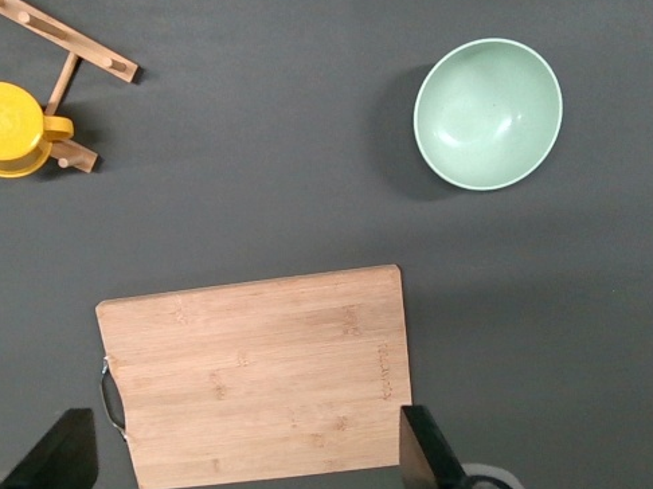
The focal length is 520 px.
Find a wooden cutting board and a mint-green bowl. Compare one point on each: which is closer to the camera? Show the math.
Wooden cutting board: pixel (268, 379), depth: about 58.2 cm
Mint-green bowl: pixel (488, 104), depth: about 51.3 cm
Depths: 51.3 < 58.2
Answer: mint-green bowl
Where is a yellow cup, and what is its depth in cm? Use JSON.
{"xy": [7, 136], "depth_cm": 43.6}
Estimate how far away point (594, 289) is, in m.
0.56
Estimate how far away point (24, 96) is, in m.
0.44
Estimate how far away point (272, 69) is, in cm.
52.0
